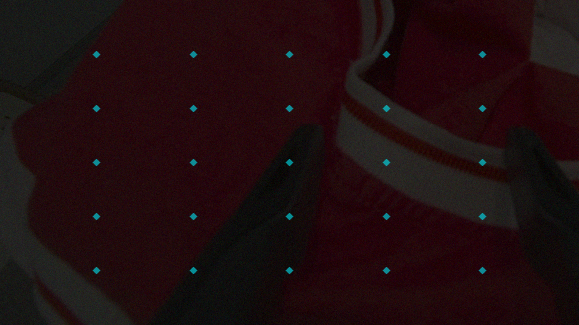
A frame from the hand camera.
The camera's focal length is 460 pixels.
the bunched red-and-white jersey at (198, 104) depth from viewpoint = 12 centimeters
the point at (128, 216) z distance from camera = 12 centimeters
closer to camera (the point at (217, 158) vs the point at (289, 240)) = the point at (289, 240)
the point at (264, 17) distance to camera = 13 centimeters
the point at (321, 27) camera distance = 12 centimeters
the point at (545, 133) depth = 11 centimeters
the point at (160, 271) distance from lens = 11 centimeters
